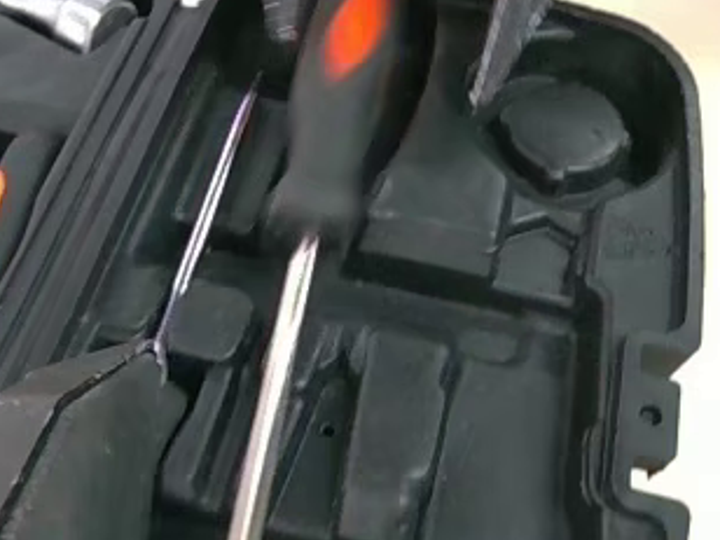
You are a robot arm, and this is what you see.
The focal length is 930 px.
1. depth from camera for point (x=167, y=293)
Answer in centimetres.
21.8 cm.
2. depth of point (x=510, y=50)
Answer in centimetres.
22.9 cm.
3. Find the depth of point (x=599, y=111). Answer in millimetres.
254 mm.
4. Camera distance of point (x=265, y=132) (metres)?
0.252 m.
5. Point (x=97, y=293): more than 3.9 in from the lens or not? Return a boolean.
True
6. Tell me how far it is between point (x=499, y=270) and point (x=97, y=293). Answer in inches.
3.8 in.
